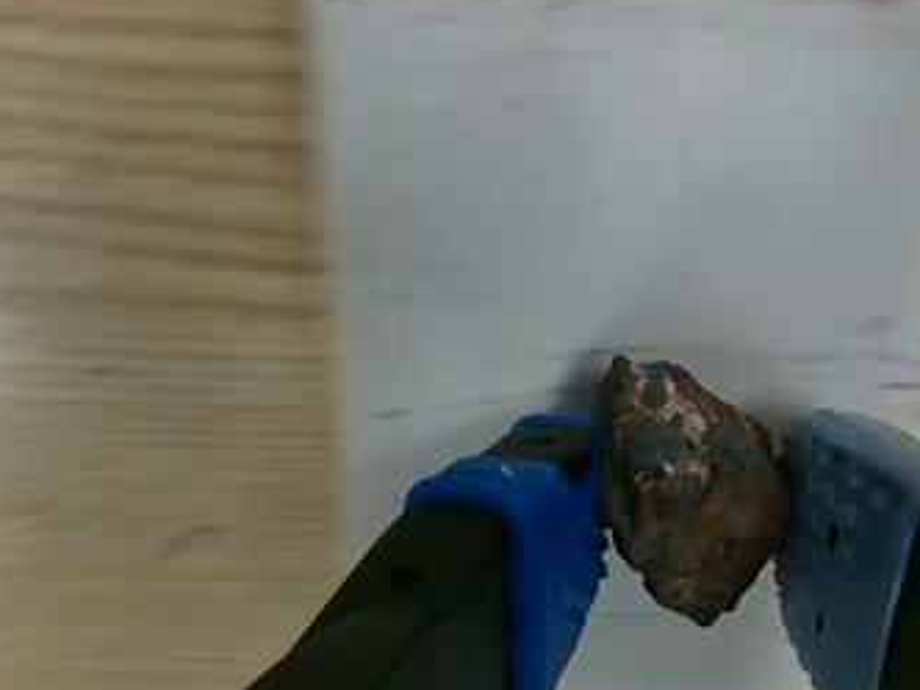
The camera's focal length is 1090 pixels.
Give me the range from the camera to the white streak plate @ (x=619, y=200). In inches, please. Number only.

4

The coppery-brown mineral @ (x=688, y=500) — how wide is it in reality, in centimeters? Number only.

2

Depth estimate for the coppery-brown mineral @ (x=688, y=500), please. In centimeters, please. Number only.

13

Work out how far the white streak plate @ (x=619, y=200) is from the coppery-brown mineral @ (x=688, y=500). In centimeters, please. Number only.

4

